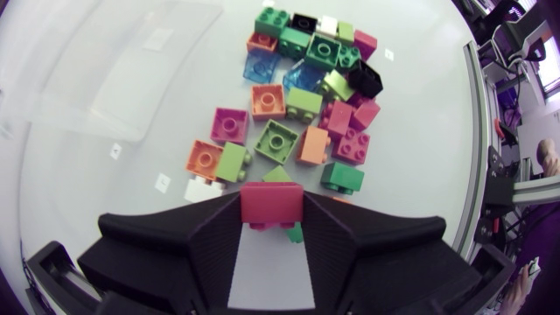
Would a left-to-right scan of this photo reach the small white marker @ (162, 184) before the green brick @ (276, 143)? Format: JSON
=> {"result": "yes"}
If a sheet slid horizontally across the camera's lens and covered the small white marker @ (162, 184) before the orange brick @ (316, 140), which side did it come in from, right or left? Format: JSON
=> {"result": "left"}
